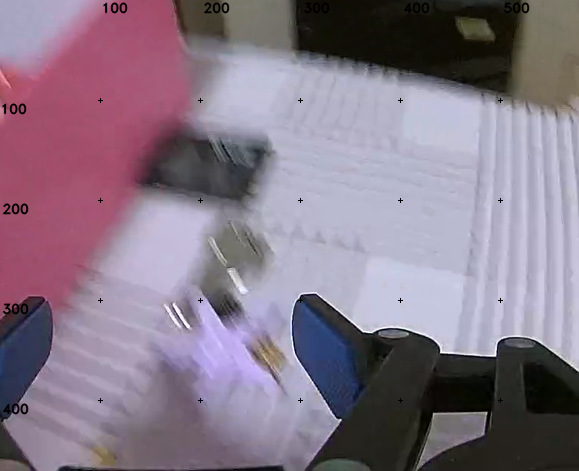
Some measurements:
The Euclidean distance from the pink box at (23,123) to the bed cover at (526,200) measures 25.8 cm.
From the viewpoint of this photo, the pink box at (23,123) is 19.8 cm away.
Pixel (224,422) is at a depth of 22.9 cm.
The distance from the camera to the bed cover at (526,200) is 30.4 cm.
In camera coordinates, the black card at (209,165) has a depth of 31.6 cm.
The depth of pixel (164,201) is 30.8 cm.
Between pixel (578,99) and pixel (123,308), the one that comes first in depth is pixel (123,308).
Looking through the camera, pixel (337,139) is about 34.0 cm away.
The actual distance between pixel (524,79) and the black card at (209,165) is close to 93.3 cm.
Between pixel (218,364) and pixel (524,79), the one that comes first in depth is pixel (218,364).
